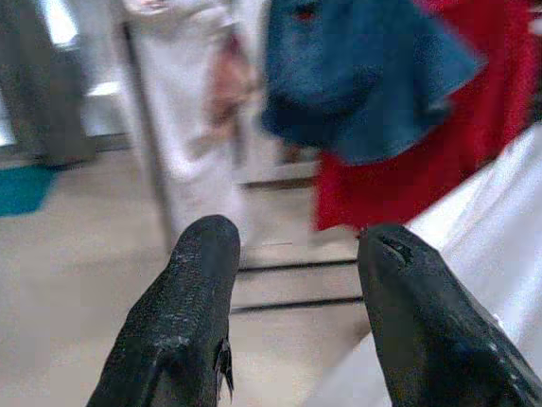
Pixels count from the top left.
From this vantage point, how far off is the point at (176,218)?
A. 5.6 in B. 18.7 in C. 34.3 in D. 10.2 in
C. 34.3 in
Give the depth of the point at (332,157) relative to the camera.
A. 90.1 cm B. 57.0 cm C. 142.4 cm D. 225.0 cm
A. 90.1 cm
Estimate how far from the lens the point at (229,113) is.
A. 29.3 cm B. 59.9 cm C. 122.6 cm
B. 59.9 cm
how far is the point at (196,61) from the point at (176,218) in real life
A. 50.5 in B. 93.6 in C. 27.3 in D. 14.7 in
D. 14.7 in
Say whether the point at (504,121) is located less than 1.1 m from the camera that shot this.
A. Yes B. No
A. Yes
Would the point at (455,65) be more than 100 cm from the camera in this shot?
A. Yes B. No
B. No
